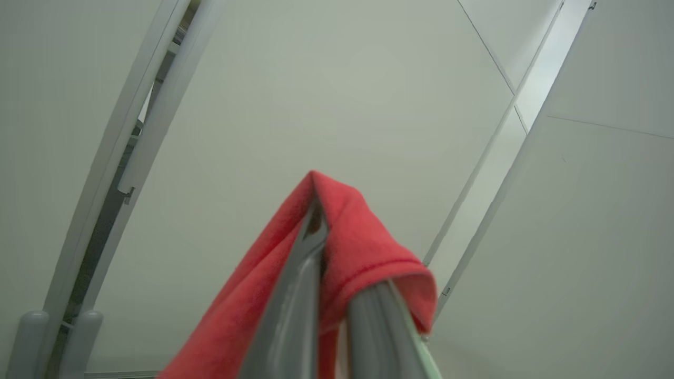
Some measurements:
viewer distance to the clothing at <364, 236>:
79 mm
the spot at pixel <263, 51> depth (from camera):
485 mm
sensor-to-spot at pixel <564, 162> distance:
841 mm
deeper of the spot at pixel <377, 91> and the spot at pixel <392, 332>:
the spot at pixel <377, 91>
